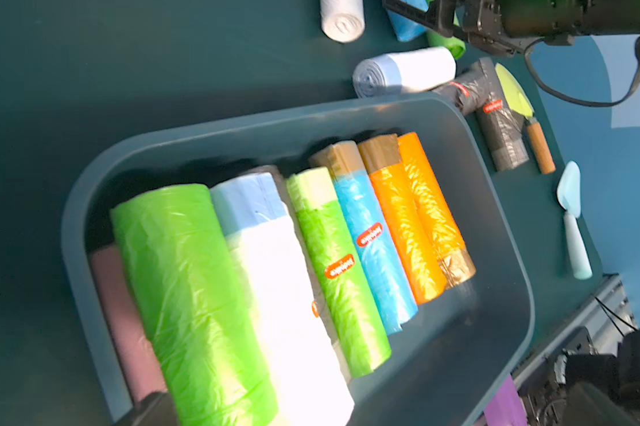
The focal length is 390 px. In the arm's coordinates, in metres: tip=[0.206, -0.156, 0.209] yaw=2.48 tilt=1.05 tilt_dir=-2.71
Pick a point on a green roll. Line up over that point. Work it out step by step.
Green roll: at (333, 251)
Going straight down, the gripper lands at: (212, 379)
Gap right in the image ≈ 0.087 m
Gap up in the image ≈ 0.073 m
Image right, in the arm's axes = (cos(yaw), sin(yaw)) = (cos(2.48), sin(2.48)) = (-0.789, 0.614)
Image up, in the arm's axes = (-sin(yaw), cos(yaw)) = (-0.614, -0.789)
Move = gap right * image right + gap up * image up = 0.087 * (-0.789, 0.614) + 0.073 * (-0.614, -0.789) = (-0.113, -0.004) m
New position = tip + move = (0.206, -0.156) + (-0.113, -0.004) = (0.093, -0.160) m
Length of the move = sqrt((-0.113)^2 + (-0.004)^2) = 0.113 m
Lined up to begin with (within 0.02 m)? 0.113 >= 0.02, so no
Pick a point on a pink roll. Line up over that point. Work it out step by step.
Pink roll: at (141, 368)
Going straight down, the gripper lands at: (212, 379)
Gap right in the image ≈ -0.022 m
Gap up in the image ≈ 0.003 m
Image right, in the arm's axes = (cos(yaw), sin(yaw)) = (cos(2.48), sin(2.48)) = (-0.789, 0.614)
Image up, in the arm's axes = (-sin(yaw), cos(yaw)) = (-0.614, -0.789)
Move = gap right * image right + gap up * image up = -0.022 * (-0.789, 0.614) + 0.003 * (-0.614, -0.789) = (0.016, -0.016) m
New position = tip + move = (0.206, -0.156) + (0.016, -0.016) = (0.222, -0.172) m
Length of the move = sqrt(0.016^2 + (-0.016)^2) = 0.023 m
Lined up to begin with (within 0.02 m)? 0.023 >= 0.02, so no
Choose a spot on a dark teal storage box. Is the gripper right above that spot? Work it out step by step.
Dark teal storage box: at (462, 342)
Going straight down, the gripper lands at: (212, 379)
Gap right in the image ≈ 0.266 m
Gap up in the image ≈ 0.020 m
Image right, in the arm's axes = (cos(yaw), sin(yaw)) = (cos(2.48), sin(2.48)) = (-0.789, 0.614)
Image up, in the arm's axes = (-sin(yaw), cos(yaw)) = (-0.614, -0.789)
Move = gap right * image right + gap up * image up = 0.266 * (-0.789, 0.614) + 0.020 * (-0.614, -0.789) = (-0.222, 0.148) m
New position = tip + move = (0.206, -0.156) + (-0.222, 0.148) = (-0.016, -0.008) m
Length of the move = sqrt((-0.222)^2 + 0.148^2) = 0.267 m
Lined up (within 0.02 m)? 0.267 >= 0.02, so no
